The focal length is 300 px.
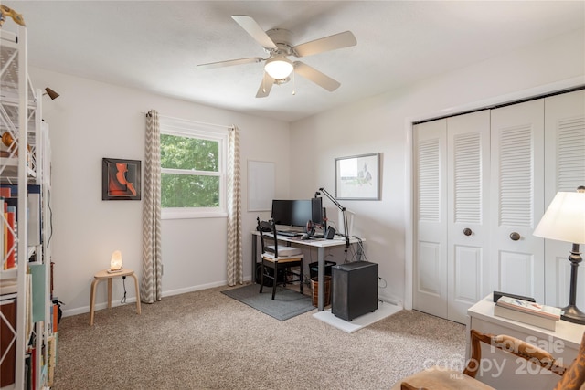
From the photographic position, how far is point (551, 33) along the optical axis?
2.26 meters

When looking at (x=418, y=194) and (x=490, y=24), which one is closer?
(x=490, y=24)

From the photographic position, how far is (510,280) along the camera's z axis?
257cm

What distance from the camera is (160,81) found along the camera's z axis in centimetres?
316

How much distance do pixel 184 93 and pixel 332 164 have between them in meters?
2.09

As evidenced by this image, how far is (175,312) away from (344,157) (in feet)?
8.94

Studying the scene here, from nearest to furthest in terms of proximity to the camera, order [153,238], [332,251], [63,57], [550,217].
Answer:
[550,217] < [63,57] < [153,238] < [332,251]

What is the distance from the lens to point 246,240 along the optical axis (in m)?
4.38

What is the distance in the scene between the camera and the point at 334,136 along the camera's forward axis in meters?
4.13

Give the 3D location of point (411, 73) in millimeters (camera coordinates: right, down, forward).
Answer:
(1182, -1205, 2961)

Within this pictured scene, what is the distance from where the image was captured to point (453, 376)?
4.40ft

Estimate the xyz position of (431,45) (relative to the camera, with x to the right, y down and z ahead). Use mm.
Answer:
(1127, -1211, 2414)

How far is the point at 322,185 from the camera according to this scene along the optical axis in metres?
4.31

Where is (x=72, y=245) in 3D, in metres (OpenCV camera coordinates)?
(-2.24, 0.51, 3.05)

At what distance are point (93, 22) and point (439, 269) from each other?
12.0ft

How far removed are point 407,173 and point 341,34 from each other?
1.91 meters

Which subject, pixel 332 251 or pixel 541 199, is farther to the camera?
pixel 332 251

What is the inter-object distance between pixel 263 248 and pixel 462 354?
7.73ft

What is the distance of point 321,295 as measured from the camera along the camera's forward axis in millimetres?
3166

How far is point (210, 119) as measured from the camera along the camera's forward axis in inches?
160

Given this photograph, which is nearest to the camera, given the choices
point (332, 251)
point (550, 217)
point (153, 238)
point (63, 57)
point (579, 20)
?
point (550, 217)

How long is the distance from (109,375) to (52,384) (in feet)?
1.03
